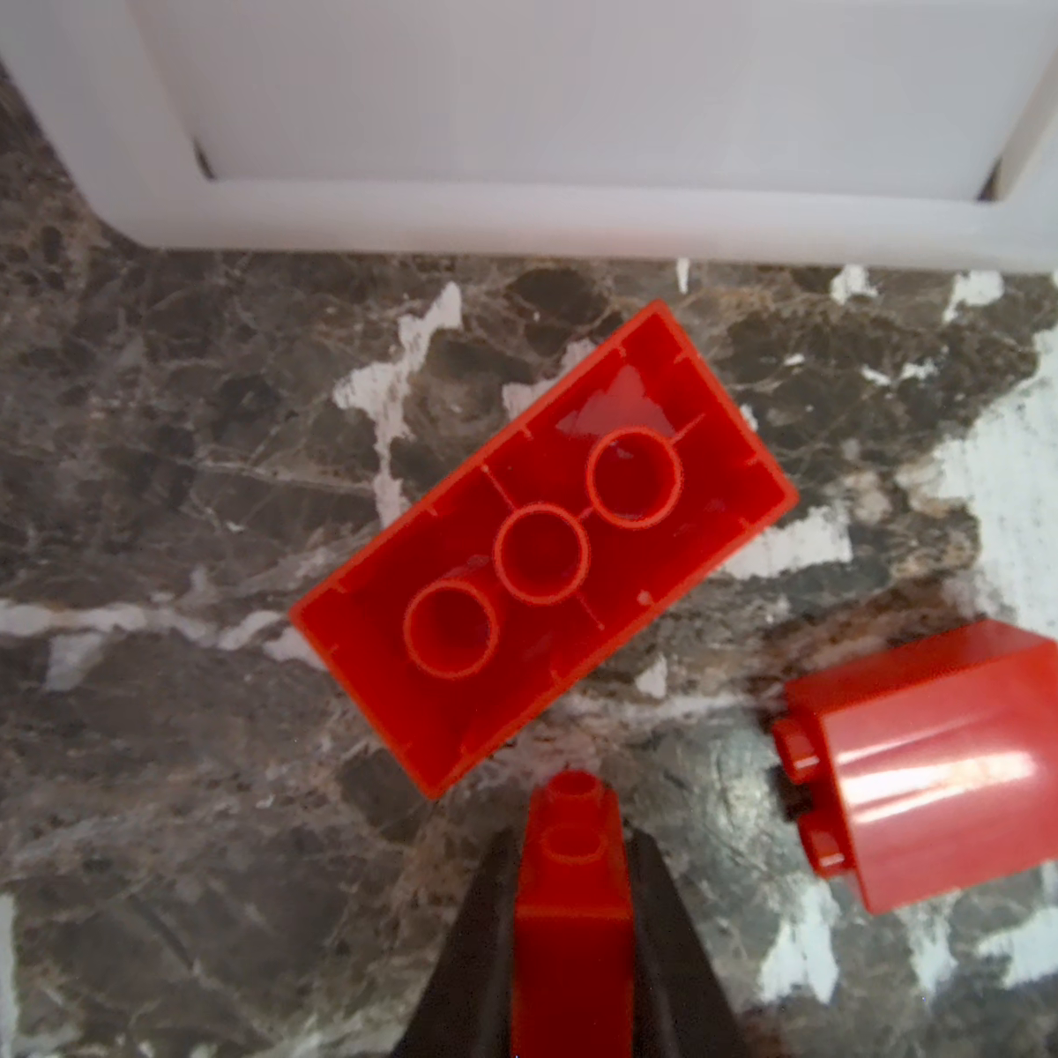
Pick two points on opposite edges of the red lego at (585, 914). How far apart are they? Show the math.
Real span ≈ 1.5 cm
Opposite edges: (515, 913), (633, 916)
Apparent span = √((633 - 515)² + (916 - 913)²) = 118 px
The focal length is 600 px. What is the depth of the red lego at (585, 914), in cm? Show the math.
Distance = focal length × real span / apparent span = 600 × 1.5 / 118 = 7.6 cm
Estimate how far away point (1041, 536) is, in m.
0.104
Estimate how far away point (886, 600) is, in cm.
10.5
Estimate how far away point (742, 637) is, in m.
0.105
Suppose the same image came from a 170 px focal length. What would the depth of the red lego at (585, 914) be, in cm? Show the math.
Distance = focal length × real span / apparent span = 170 × 1.5 / 118 = 2.2 cm
